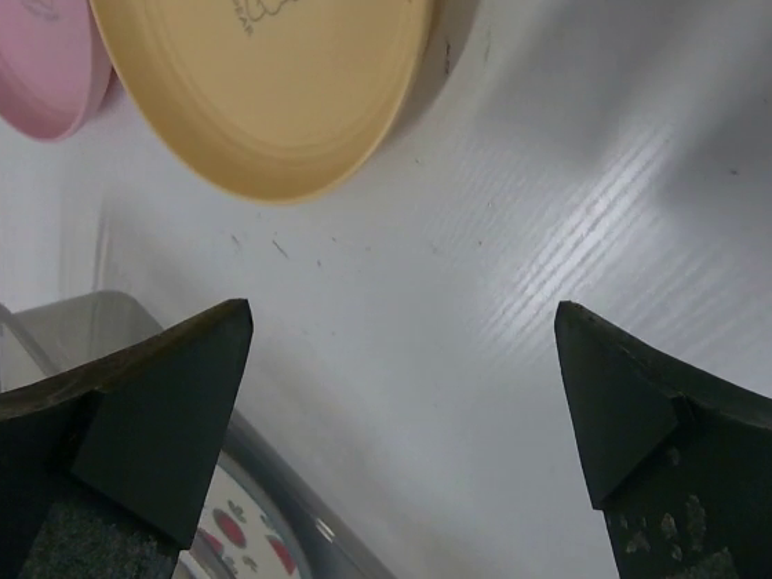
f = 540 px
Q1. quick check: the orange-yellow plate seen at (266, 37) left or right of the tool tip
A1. left

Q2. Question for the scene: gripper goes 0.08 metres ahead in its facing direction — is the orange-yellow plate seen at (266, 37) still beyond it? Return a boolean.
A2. True

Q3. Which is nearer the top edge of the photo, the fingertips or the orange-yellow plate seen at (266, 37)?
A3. The orange-yellow plate seen at (266, 37)

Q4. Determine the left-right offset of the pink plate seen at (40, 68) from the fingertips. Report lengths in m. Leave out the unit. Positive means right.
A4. -0.25

